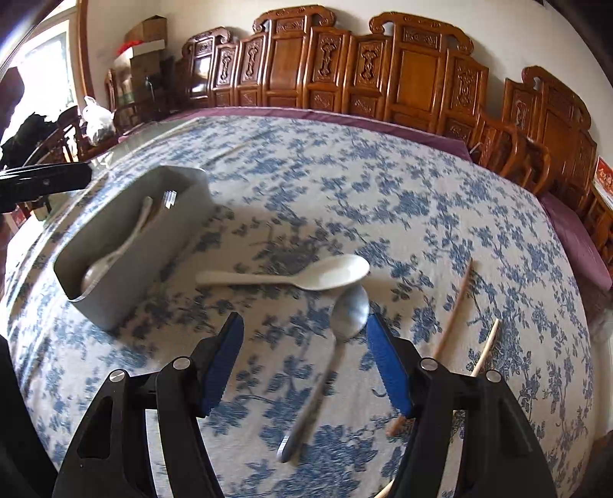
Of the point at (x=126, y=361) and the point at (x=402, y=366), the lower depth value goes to the point at (x=402, y=366).
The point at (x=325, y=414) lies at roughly 0.133 meters from the camera.
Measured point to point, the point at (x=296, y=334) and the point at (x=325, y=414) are 0.066 meters apart.
